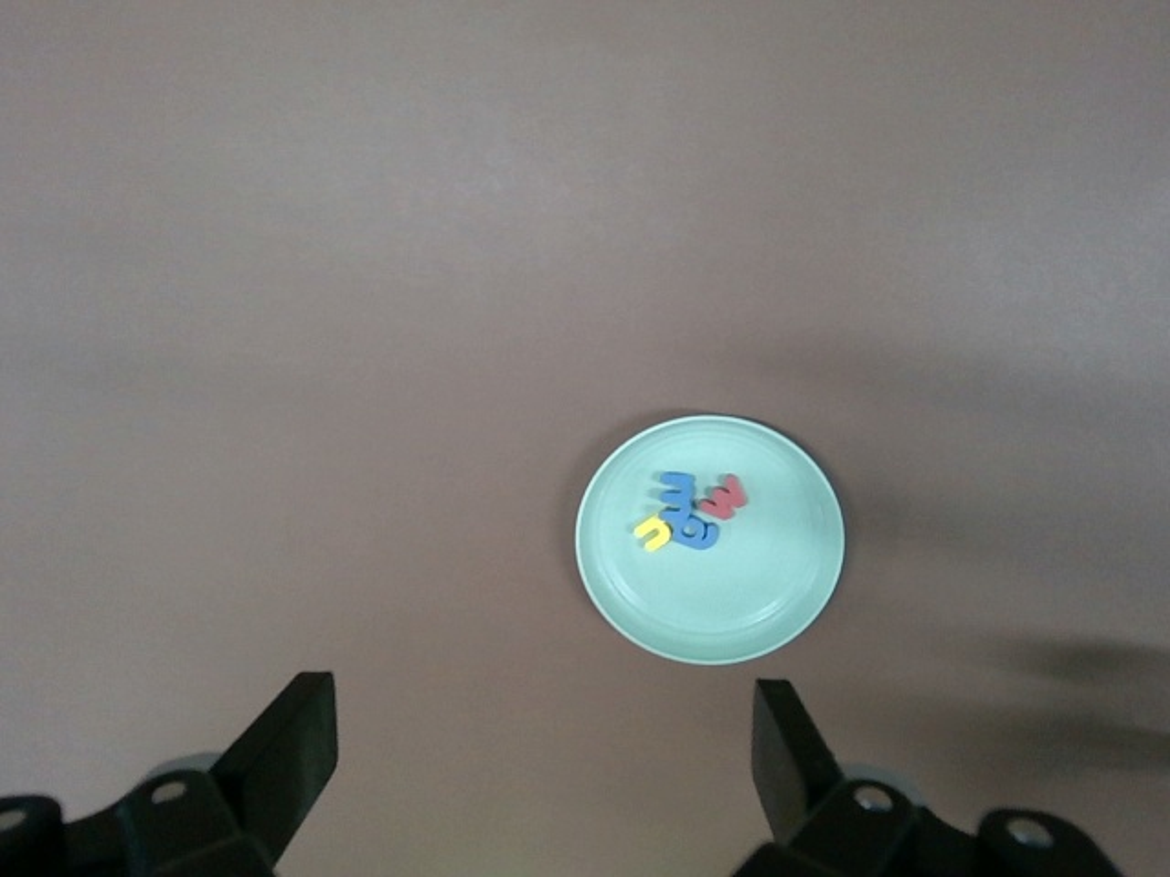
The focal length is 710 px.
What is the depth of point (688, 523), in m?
0.543
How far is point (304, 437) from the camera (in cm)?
57.4
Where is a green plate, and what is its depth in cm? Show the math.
Position in the image: (728, 602)
Endpoints: (576, 539), (843, 539)
Span in pixels = 843 - 576 = 267 px
Actual span ≈ 19.8 cm
Depth = focal length * actual span / span in pixels = 710 * 19.8 / 267 = 52.7 cm
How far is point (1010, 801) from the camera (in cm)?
58.1
